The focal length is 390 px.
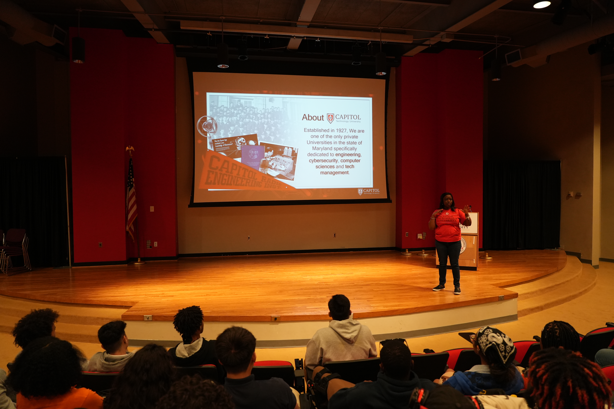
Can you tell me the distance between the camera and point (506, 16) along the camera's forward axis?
22.8ft

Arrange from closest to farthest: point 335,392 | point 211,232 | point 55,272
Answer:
point 335,392, point 55,272, point 211,232

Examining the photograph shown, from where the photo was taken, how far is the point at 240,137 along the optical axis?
292 inches

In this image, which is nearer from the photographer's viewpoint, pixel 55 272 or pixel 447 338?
pixel 447 338

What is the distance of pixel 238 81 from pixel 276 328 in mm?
5079

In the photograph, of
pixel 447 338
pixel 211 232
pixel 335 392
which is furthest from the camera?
pixel 211 232

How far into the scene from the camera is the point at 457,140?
8.02m

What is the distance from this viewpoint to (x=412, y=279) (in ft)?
19.1

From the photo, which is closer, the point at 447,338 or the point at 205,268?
the point at 447,338

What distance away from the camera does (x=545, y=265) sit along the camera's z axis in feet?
22.4

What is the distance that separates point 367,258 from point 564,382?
647cm

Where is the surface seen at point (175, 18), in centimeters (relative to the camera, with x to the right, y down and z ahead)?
(-226, -319, 663)

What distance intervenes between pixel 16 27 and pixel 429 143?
7.45 metres

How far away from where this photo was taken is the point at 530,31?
25.7 ft

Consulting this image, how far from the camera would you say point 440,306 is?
447 centimetres

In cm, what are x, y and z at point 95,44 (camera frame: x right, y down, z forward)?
(-373, -282, 683)

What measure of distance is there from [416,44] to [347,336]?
21.7 ft

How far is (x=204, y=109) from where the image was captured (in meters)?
7.36

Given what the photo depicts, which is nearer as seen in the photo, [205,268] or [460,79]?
[205,268]

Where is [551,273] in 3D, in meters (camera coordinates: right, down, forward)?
(4.07, 1.14, 6.45)

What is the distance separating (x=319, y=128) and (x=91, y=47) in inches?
170

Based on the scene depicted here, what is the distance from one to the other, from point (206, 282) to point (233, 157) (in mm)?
2696

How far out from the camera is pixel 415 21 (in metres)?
7.26
